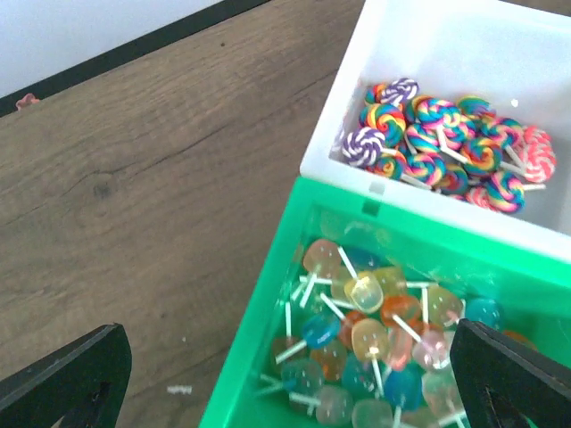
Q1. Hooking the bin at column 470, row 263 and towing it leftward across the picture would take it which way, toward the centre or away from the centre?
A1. Toward the centre

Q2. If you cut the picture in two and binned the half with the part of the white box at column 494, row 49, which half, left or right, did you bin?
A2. Right

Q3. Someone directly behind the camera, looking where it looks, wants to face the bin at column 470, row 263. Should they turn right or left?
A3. Right

